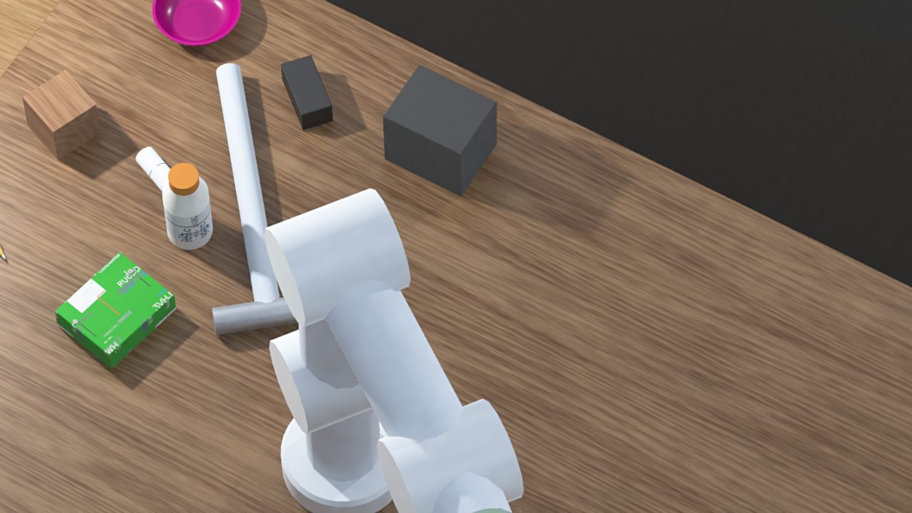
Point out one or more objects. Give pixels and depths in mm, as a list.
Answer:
- bottle (187,207): 4067 mm

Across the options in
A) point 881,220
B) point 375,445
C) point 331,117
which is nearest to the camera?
point 375,445

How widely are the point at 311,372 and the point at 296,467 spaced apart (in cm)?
20.2

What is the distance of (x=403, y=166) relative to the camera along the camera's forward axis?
417.3 cm

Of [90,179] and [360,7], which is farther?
[360,7]

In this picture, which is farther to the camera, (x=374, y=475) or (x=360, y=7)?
(x=360, y=7)

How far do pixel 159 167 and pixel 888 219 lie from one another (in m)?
0.992

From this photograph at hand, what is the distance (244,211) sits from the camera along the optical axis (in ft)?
13.540

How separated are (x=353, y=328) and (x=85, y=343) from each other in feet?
1.771

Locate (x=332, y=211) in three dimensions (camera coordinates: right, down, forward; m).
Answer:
(-0.108, -0.039, 3.614)

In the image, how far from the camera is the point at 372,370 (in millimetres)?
3604

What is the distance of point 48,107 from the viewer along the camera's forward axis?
4.155 m

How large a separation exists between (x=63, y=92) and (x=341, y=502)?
53.6 cm

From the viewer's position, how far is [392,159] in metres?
4.174

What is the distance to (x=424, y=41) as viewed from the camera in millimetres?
5007

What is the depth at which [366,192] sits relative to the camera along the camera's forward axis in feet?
11.925

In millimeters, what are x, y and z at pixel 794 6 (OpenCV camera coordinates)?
(368, -272, 4511)

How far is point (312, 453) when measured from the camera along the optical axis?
12.920ft
